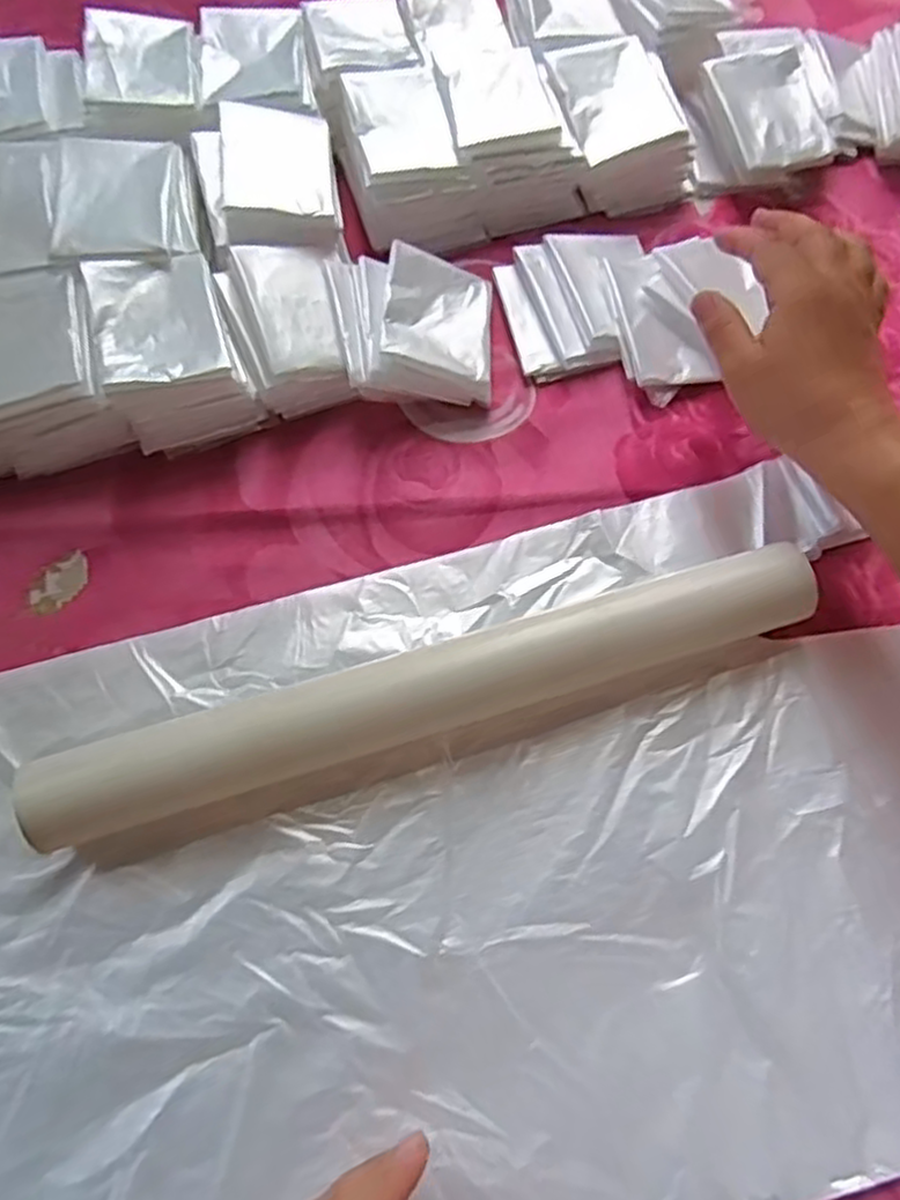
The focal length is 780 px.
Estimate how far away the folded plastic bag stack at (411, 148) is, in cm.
47.9
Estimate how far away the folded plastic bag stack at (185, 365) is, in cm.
42.2
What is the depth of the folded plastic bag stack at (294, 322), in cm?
43.2
